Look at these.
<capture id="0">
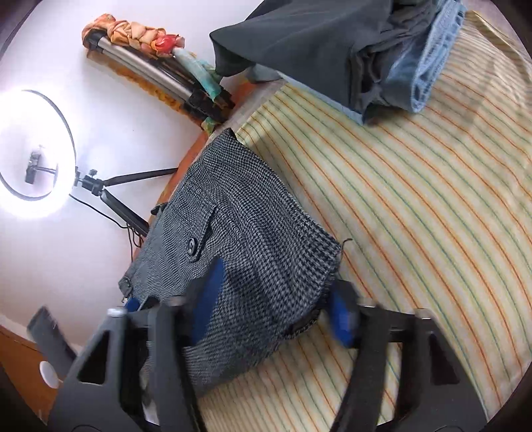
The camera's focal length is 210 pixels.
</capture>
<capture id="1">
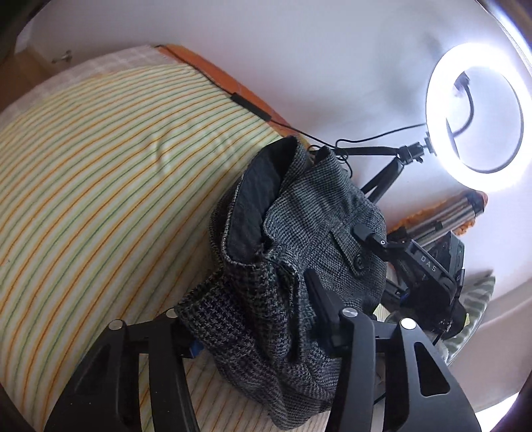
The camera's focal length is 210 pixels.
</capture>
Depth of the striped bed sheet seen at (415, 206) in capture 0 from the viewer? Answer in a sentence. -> That's 0.085 m.
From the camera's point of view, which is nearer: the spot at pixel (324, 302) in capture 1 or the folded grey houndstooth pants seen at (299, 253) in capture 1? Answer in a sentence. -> The spot at pixel (324, 302) in capture 1 sits closer.
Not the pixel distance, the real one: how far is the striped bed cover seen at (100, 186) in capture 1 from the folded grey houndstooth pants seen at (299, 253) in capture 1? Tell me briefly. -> 0.159 m
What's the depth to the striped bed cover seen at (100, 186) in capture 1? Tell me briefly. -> Close to 0.108 m.
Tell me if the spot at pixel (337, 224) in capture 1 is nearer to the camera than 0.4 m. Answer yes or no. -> Yes
